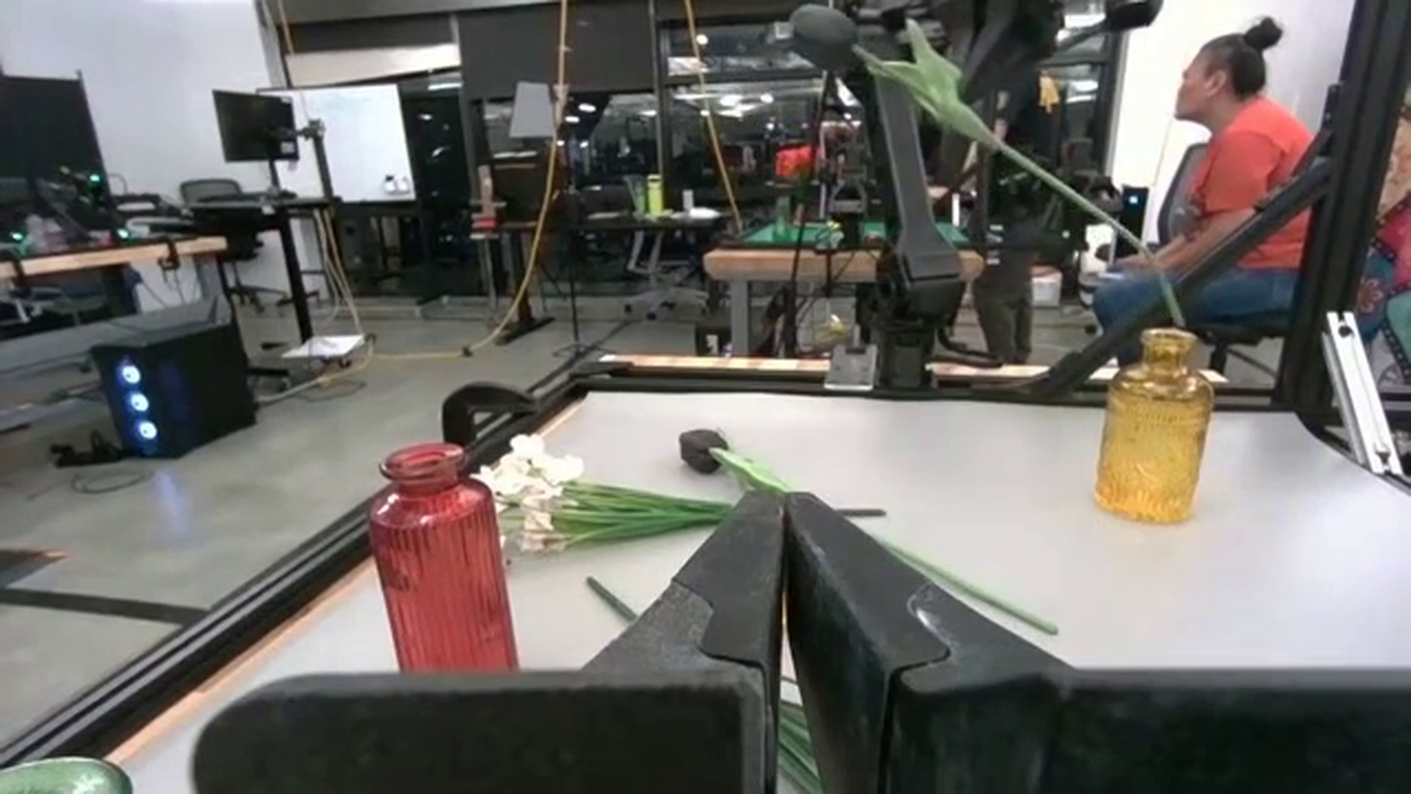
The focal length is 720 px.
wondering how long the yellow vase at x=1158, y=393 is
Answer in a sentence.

Judging from the image, the yellow vase at x=1158, y=393 is about 13.2 cm long.

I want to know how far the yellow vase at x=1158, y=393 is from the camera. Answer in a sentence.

The z-distance from the camera to the yellow vase at x=1158, y=393 is 47.2 cm.

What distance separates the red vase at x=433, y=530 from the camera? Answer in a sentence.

The estimated depth of the red vase at x=433, y=530 from the camera is 28.8 cm.

